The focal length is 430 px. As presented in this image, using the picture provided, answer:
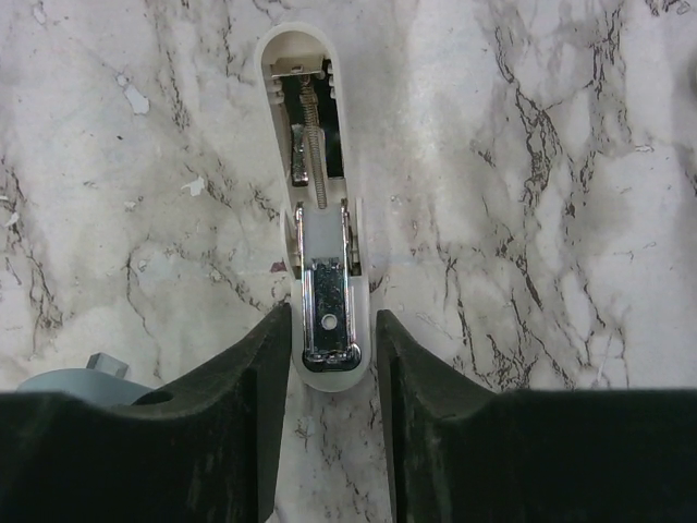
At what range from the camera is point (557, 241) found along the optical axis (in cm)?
15.7

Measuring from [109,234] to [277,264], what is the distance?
69 mm

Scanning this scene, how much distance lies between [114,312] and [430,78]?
152mm

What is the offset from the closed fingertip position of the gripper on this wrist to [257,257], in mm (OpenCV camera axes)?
(-30, -22, 15)

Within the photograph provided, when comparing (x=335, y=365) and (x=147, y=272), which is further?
(x=147, y=272)

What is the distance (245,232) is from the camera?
6.46 inches

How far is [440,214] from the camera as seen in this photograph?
0.159 metres

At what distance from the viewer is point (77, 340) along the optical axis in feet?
0.553

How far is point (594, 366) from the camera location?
0.156m

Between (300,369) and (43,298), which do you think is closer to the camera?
(300,369)

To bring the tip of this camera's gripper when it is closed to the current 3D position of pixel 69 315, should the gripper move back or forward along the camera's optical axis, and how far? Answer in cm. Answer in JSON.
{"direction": "forward", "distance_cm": 2.0}

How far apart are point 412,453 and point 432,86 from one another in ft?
0.449

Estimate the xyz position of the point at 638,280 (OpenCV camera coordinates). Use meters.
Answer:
(0.105, 0.006, 0.155)

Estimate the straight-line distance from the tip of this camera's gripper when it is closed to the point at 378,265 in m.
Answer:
0.027

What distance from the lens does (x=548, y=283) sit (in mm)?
157

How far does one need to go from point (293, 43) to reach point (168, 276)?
98 mm

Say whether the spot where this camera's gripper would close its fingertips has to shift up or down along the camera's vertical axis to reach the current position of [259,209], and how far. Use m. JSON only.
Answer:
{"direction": "up", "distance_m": 0.040}

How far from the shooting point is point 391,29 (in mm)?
161

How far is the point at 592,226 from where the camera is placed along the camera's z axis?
0.511 feet

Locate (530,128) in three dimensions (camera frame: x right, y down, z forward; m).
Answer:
(0.066, -0.051, 0.157)

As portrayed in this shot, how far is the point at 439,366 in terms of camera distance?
9.3cm

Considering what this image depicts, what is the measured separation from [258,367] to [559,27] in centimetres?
16.0

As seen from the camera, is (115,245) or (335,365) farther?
(115,245)

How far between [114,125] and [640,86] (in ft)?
0.658

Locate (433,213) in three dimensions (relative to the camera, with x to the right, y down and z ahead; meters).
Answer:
(0.031, -0.019, 0.160)
